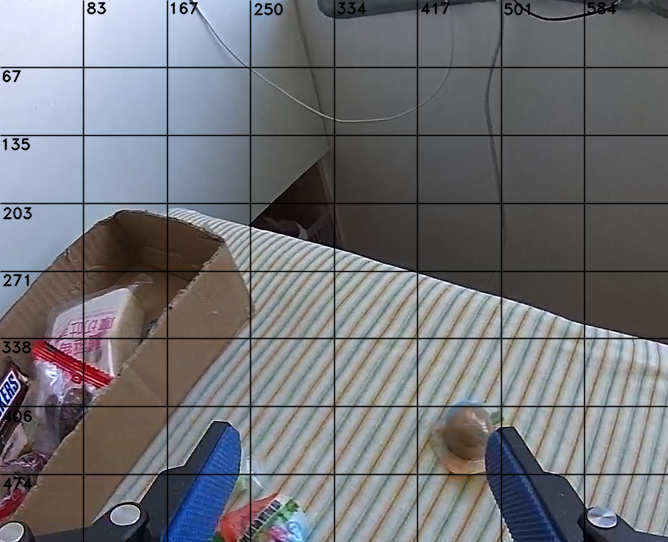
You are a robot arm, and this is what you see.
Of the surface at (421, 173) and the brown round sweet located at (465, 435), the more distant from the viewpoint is the surface at (421, 173).
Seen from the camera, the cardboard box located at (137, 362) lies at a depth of 21.5 centimetres.
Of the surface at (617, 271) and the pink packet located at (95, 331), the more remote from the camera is the surface at (617, 271).
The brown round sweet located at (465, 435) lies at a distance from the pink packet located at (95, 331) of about 23.9 centimetres.
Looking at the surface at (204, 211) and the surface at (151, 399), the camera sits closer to the surface at (151, 399).
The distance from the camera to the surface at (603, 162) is 45.0 centimetres.
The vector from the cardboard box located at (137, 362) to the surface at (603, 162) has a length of 54.2 centimetres.
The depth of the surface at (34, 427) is 21.1 centimetres.
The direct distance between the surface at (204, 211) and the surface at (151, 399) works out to 35.8 centimetres.
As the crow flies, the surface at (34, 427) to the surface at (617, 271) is 69.4 centimetres.
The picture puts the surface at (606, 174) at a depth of 45.6 centimetres.
